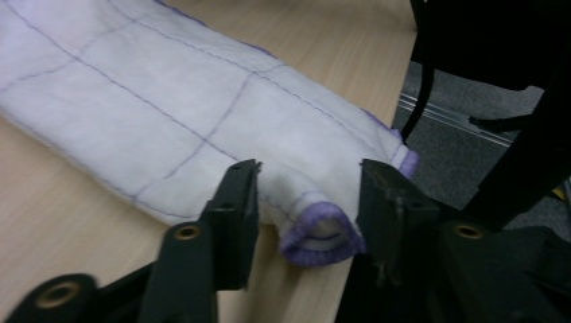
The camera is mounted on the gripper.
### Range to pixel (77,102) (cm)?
13.2 cm

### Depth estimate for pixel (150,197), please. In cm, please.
11.0 cm

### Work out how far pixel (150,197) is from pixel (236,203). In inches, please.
2.2 in

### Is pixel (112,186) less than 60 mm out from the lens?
no

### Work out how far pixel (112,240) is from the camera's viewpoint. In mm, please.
117 mm

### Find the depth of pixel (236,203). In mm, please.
72 mm

